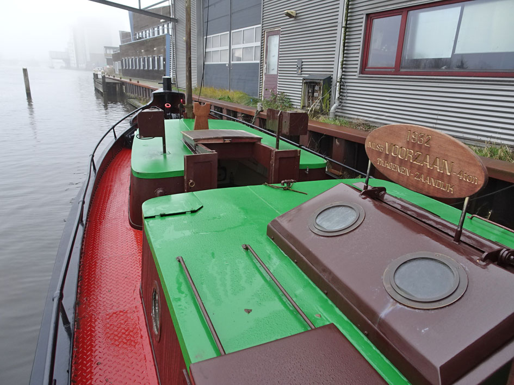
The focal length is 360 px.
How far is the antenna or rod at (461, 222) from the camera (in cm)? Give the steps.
Endpoints: (467, 197), (456, 241)
Actual size ≈ 19.2 cm
Apparent size = √((467 - 456)² + (241 - 197)²) = 45 px
Distance = focal length · actual size / apparent size = 360 · 19.2 / 45 = 153.6 cm
